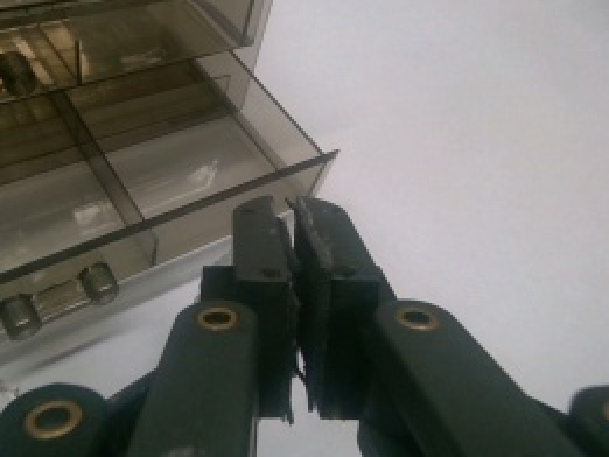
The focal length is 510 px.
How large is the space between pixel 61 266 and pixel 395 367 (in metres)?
0.11

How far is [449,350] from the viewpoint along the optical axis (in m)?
0.07

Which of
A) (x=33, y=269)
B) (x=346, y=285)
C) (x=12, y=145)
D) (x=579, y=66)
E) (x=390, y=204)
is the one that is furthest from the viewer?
(x=579, y=66)

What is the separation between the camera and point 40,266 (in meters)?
0.13

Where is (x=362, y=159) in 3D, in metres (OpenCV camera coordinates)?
(0.027, -0.033, 0.251)

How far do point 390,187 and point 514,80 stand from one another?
0.15m

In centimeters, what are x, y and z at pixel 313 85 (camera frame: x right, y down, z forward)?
(0.4, -7.7, 27.6)

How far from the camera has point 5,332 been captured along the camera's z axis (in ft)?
0.44

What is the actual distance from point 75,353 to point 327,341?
10.6cm

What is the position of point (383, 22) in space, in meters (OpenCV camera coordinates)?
(0.050, -0.134, 0.340)

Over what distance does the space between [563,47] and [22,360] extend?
40.3 centimetres

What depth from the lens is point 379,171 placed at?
0.25 metres

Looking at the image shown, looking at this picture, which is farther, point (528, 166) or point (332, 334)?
point (528, 166)

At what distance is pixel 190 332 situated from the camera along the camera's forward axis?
68 millimetres

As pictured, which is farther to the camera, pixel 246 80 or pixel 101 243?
pixel 246 80

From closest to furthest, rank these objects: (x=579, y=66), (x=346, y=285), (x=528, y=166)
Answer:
1. (x=346, y=285)
2. (x=528, y=166)
3. (x=579, y=66)

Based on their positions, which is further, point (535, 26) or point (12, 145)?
point (535, 26)

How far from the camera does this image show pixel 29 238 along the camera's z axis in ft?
0.56

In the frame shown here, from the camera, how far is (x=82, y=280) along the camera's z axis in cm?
14.6

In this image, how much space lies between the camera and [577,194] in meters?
0.28

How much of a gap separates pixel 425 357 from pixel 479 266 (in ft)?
0.57

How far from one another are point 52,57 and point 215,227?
0.258 ft

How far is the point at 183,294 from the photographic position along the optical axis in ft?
0.58
